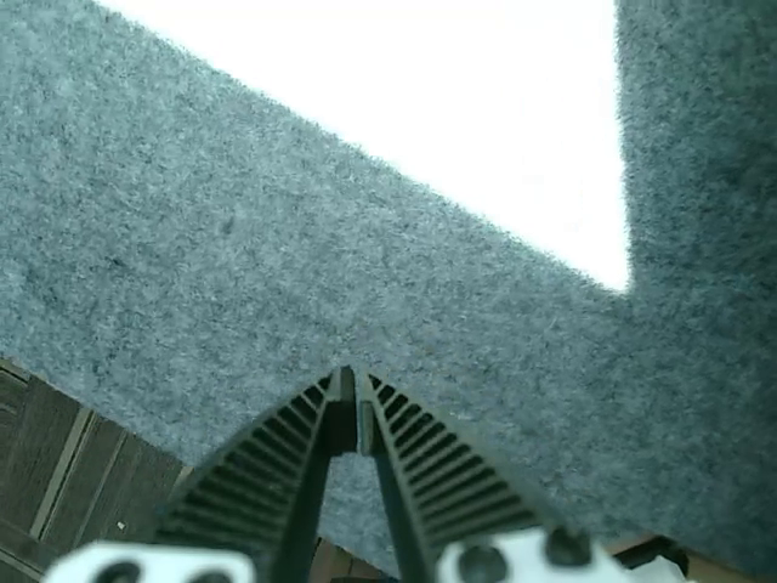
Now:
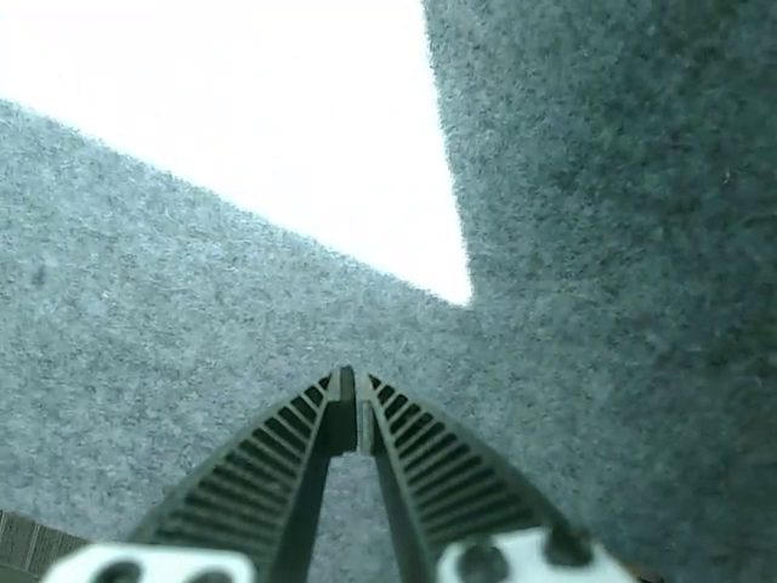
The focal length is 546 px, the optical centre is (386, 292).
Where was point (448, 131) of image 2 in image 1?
[624, 122]
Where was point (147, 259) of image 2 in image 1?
[326, 218]
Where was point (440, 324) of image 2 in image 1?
[592, 305]
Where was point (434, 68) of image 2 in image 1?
[618, 63]
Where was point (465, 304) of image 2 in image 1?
[620, 287]
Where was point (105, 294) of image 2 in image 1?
[283, 248]
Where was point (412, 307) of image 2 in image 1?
[567, 286]
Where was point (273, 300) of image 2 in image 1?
[436, 268]
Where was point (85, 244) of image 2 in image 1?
[273, 201]
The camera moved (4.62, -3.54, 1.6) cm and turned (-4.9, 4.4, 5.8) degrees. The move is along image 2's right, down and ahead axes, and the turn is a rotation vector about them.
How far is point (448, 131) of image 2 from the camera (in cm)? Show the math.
Match in image 1: (624, 122)
Lens distortion: small
With the camera's turn undone = (624, 122) rotated by (4.9, -4.4, -5.8) degrees = (562, 54)
Parallax in x = 562 - 448 = 114 px
Pixels from centre = 562 - 386 = 176 px
Depth = (focal length · move right - pixels from centre · move ahead) / parallax = (546 · 4.62 - 176 · 1.6) / 114 = (2522.52 - 281.6) / 114 = 2240.92 / 114 = 19.7 cm
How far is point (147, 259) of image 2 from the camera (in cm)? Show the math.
Match in image 1: (326, 218)
Lens distortion: small
With the camera's turn undone = (326, 218) rotated by (4.9, -4.4, -5.8) degrees = (272, 177)
Parallax in x = 272 - 147 = 125 px
Pixels from centre = 272 - 386 = -114 px
Depth = (focal length · move right - pixels from centre · move ahead) / parallax = (546 · 4.62 - (-114) · 1.6) / 125 = (2522.52 - (-182.4)) / 125 = 2704.92 / 125 = 21.6 cm
